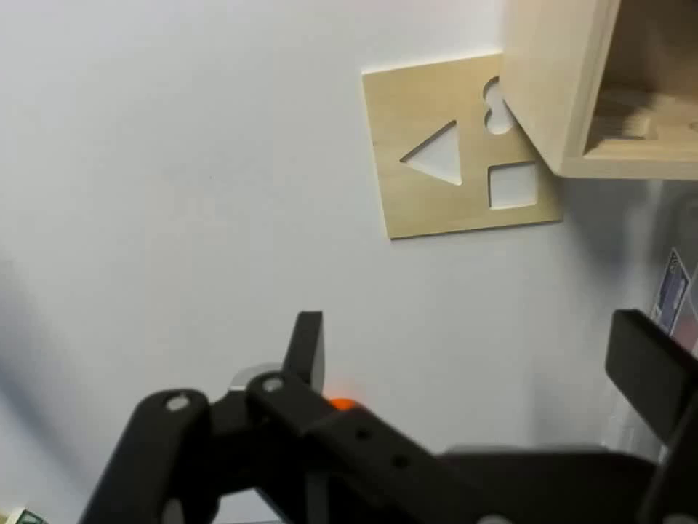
Checking: how far is point (49, 425) from my camera right now?
~59.1 centimetres
What is the distance between the camera and point (81, 237)?
~44.4 centimetres
Work out how far point (686, 91) is from the camera's viewpoint.
~33.5 centimetres
Give the 3D distance separating point (49, 425) and point (643, 272).
~61.1 centimetres
Please tell me the depth of point (400, 314) as seen from the camera.
~46.7 centimetres
So is point (643, 272) further from the camera than 90 centimetres, would you say? Write 1 for yes and 0 for no.
0
